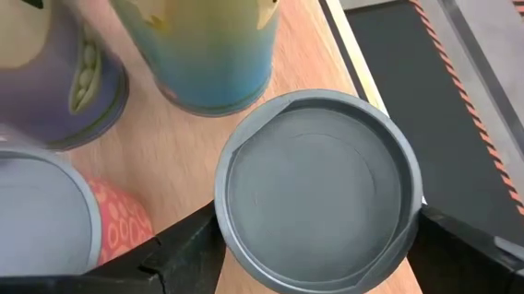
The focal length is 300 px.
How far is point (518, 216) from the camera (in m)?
1.134
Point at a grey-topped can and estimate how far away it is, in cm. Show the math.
Position in the image: (318, 194)
Edges: (215, 180), (420, 209)
Apparent size = sqrt((420 - 215)^2 + (209 - 180)^2) = 207 px
True size: about 6.5 cm
Distance = focal length * true size / apparent size = 300 * 6.5 / 207 = 9.4 cm
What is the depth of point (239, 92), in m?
0.151
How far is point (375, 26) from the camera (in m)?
1.270
